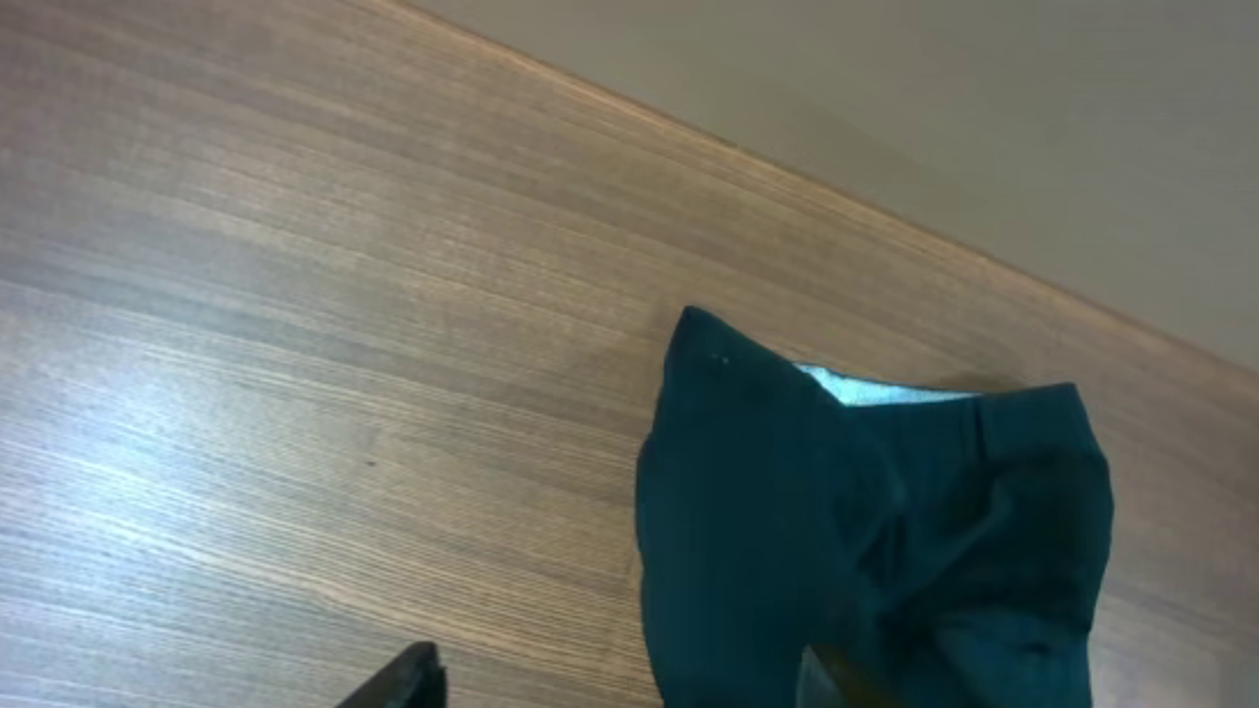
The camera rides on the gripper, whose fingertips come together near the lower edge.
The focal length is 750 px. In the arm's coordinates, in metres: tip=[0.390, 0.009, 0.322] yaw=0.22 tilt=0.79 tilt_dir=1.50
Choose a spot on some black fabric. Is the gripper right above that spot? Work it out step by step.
Black fabric: pixel (890, 529)
Where the gripper would land: (454, 646)
Error right in the picture ~ 0.262 m
Error up in the picture ~ 0.072 m
Picture right, in the arm's axes = (cos(yaw), sin(yaw)) = (cos(0.22), sin(0.22)) = (0.976, 0.218)
Picture up, in the arm's axes = (-sin(yaw), cos(yaw)) = (-0.218, 0.976)
Move = error right * picture right + error up * picture up = 0.262 * (0.976, 0.218) + 0.072 * (-0.218, 0.976) = (0.240, 0.127) m
Target = tip + move = (0.390, 0.009) + (0.240, 0.127) = (0.630, 0.136) m
Distance to move = sqrt(0.240**2 + 0.127**2) = 0.272 m
Lined up (within 0.02 m)? 0.272 >= 0.02, so no
